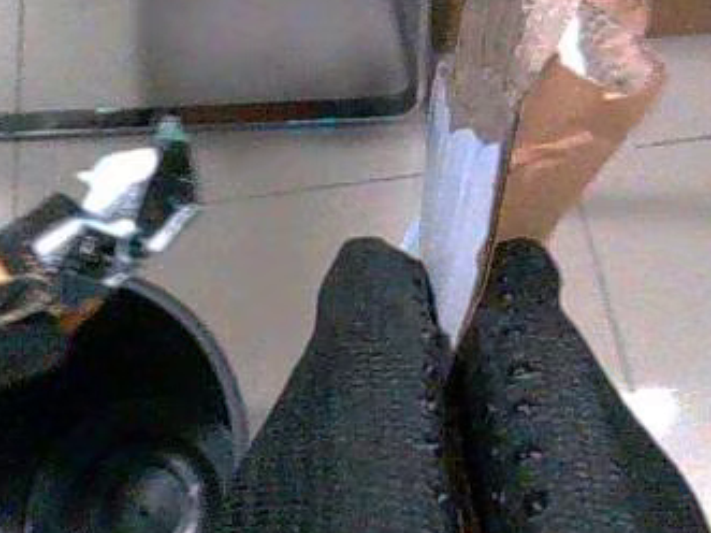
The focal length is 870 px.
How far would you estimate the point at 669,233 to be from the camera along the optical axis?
0.87m

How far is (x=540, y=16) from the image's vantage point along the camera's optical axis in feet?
0.23

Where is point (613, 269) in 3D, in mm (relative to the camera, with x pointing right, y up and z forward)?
(259, -2, 858)

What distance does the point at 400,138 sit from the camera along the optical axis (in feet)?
3.00

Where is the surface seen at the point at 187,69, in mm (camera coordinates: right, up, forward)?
(-185, 220, 948)

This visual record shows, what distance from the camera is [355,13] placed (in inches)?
38.27

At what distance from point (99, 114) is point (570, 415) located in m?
0.91

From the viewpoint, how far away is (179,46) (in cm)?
95.9

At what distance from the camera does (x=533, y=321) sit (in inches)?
2.92

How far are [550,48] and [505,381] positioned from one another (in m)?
0.03

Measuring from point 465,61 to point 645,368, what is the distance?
0.79m

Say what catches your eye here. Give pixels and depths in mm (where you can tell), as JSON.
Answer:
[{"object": "round black plastic rubbish bin", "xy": [28, 519], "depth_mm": 752}, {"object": "torn brown-and-white paper scrap", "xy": [531, 112]}]

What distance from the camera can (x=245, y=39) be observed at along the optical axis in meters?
0.96

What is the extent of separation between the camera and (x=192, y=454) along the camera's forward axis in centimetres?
78.5
